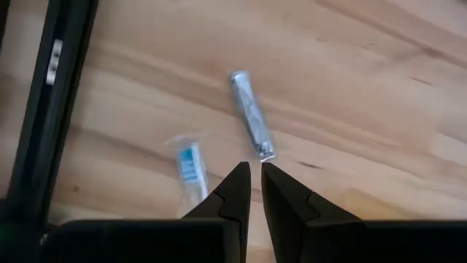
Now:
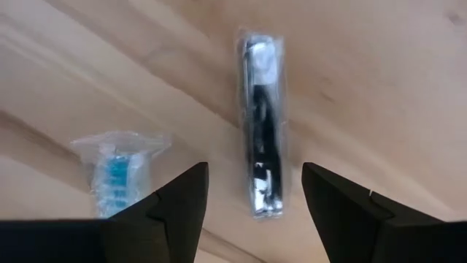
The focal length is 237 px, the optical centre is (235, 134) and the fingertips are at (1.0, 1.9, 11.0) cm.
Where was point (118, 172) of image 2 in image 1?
[188, 157]
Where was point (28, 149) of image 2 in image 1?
[135, 157]
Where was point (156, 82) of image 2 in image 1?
[188, 104]
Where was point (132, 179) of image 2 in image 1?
[195, 159]
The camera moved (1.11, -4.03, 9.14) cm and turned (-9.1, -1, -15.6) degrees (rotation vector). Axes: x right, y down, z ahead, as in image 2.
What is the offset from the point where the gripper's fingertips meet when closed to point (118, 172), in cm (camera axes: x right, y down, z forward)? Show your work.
In image 1: (188, 157)
Lens distortion: small
Corrected for the turn = (188, 157) rotated by (9.1, 1, 15.6) degrees = (193, 107)
Shift in x = 193 - 118 = 75 px
Pixels from centre = 193 - 235 = -42 px
Depth = (focal length * move right - pixels from centre * move ahead) / shift = (237 * 1.11 - (-42) * 9.14) / 75 = (263.07 - (-383.88)) / 75 = 646.95 / 75 = 8.6 cm
Right of the camera = (x - centre x) * depth / focal length = (118 - 235) * 8.6 / 237 = -4.2 cm
Down from the camera = (y - centre y) * depth / focal length = (172 - 134) * 8.6 / 237 = 1.4 cm
Offset = (right, down, depth) - fingertips = (-4.2, 1.4, 8.6) - (1.0, 1.9, 11.0) = (-5.2, -0.5, -2.4) cm
Between the fingers? no
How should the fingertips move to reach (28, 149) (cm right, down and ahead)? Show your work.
In image 1: (135, 157)
Lens distortion: small
Corrected for the turn = (135, 157) rotated by (9.1, 1, 15.6) degrees = (142, 93)
Shift in x = 142 - 28 = 114 px
Pixels from centre = 142 - 235 = -93 px
Depth = (focal length * move right - pixels from centre * move ahead) / shift = (237 * 1.11 - (-93) * 9.14) / 114 = (263.07 - (-850.02)) / 114 = 1113.09 / 114 = 9.8 cm
Right of the camera = (x - centre x) * depth / focal length = (28 - 235) * 9.8 / 237 = -8.6 cm
Down from the camera = (y - centre y) * depth / focal length = (149 - 134) * 9.8 / 237 = 0.6 cm
Offset = (right, down, depth) - fingertips = (-8.6, 0.6, 9.8) - (1.0, 1.9, 11.0) = (-9.6, -1.3, -1.2) cm
Between the fingers? no
